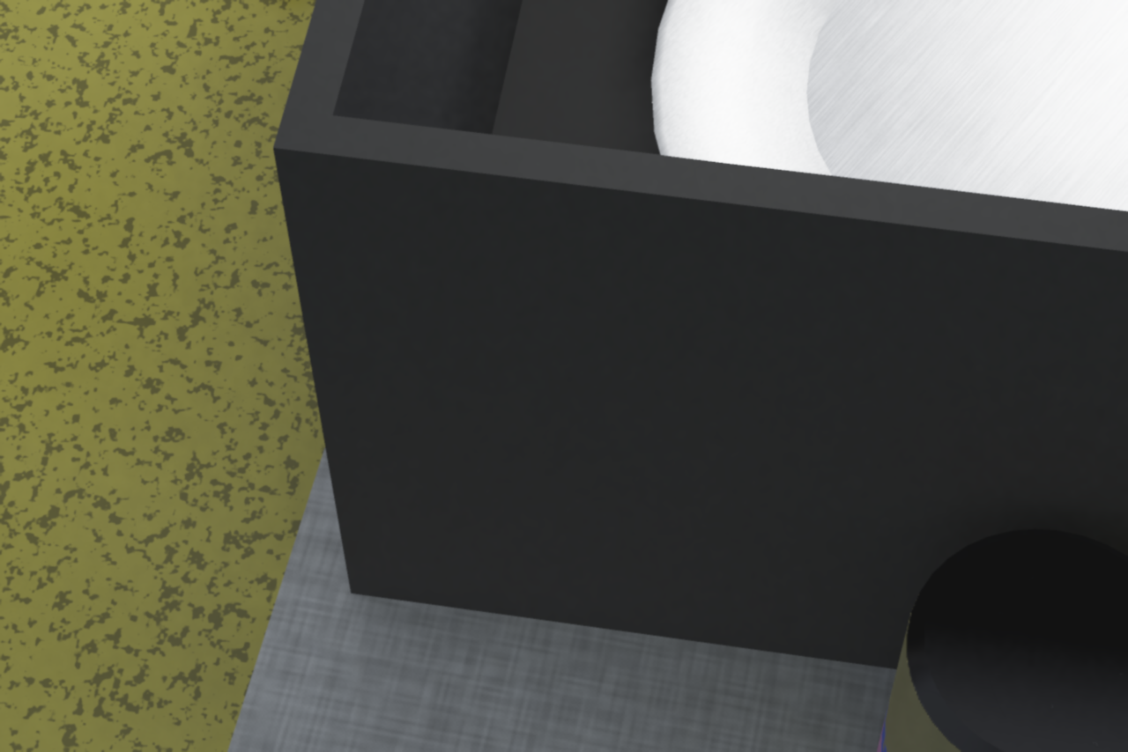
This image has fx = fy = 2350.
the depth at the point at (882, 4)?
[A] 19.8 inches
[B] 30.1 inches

B

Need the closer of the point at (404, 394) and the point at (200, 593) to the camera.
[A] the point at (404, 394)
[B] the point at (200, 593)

A

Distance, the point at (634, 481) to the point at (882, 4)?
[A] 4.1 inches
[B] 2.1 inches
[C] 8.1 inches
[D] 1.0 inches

C

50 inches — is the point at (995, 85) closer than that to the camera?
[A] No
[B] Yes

B

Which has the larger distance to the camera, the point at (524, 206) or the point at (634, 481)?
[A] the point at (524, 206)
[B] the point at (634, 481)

B

